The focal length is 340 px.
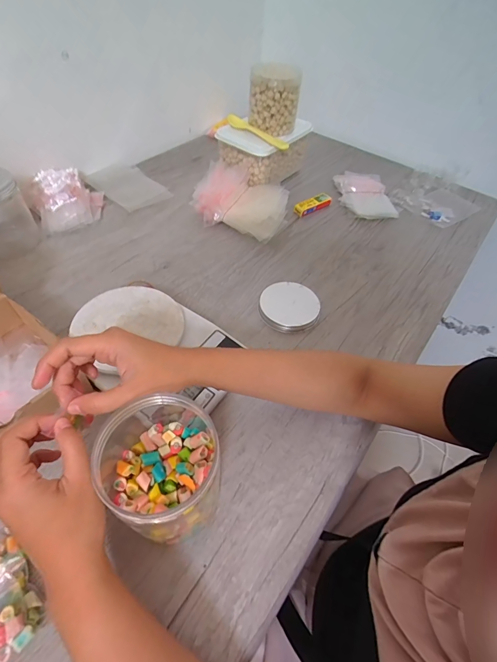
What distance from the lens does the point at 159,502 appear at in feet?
0.893

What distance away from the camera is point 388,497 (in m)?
0.485

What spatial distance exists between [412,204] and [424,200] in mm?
32

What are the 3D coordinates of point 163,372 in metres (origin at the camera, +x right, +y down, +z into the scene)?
(-0.073, 0.035, 0.286)

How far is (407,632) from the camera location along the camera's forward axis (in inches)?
8.56

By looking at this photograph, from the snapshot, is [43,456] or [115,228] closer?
[43,456]

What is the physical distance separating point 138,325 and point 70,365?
152 millimetres

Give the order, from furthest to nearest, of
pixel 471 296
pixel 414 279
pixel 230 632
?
pixel 471 296, pixel 414 279, pixel 230 632

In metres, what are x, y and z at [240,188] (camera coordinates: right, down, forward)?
(-0.015, -0.254, 0.599)

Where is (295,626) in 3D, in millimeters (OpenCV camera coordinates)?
(52, 326, 370)

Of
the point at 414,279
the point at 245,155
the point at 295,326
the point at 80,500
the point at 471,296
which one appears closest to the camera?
the point at 80,500

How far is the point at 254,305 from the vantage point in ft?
1.659

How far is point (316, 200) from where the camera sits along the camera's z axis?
691mm

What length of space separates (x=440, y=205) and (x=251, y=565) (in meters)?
0.778

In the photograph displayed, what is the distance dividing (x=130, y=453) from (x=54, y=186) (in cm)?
50.7

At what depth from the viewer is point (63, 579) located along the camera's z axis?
225 millimetres

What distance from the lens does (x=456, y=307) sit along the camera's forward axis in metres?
1.059

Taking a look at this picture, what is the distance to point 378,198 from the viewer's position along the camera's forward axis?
729mm

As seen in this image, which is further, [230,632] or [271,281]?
[271,281]

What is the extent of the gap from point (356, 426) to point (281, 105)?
1.917ft

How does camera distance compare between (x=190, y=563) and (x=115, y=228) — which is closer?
(x=190, y=563)

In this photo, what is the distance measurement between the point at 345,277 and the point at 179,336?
314 mm

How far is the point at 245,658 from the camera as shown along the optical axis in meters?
0.267
